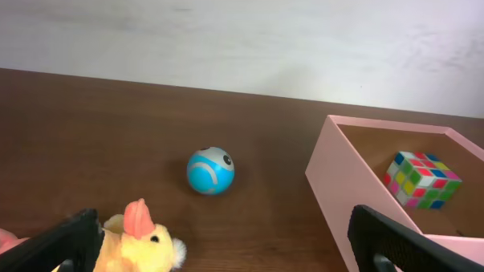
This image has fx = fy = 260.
Quick one: lateral offset from the jaws to the multicoloured cube in cm?
Answer:
Right: 25.4 cm.
Is the blue-striped ball found on the right side of the jaws from the camera's view? Write 1 for yes and 0 for no.
Answer:
0
How far in the gripper's pointing direction does the multicoloured cube lie beyond the fingertips in cm?
Answer:
20.1 cm.
